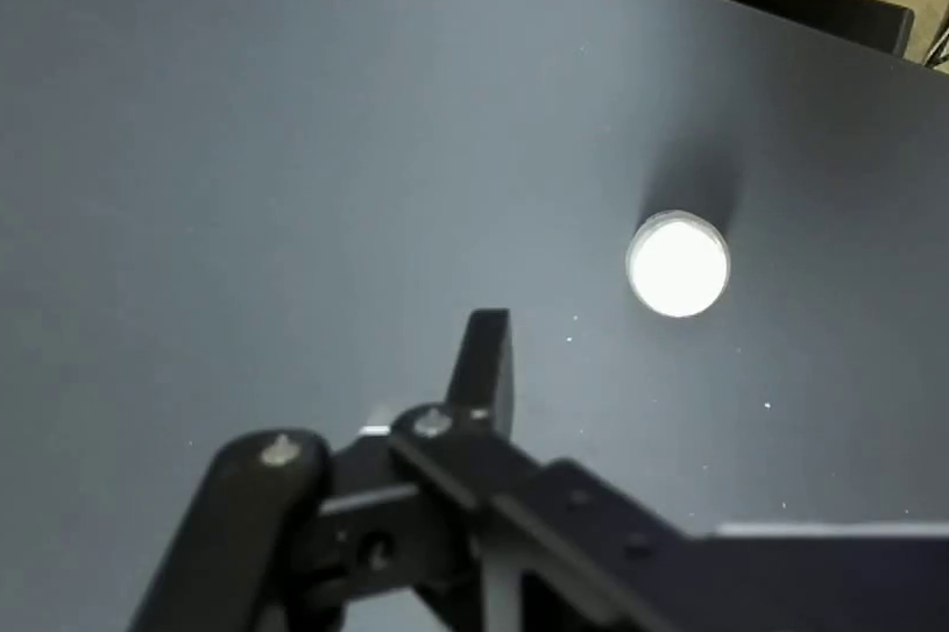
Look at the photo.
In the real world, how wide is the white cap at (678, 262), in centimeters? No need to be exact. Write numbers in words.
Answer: five centimetres
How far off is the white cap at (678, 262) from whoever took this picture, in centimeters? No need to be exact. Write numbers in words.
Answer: thirty-nine centimetres
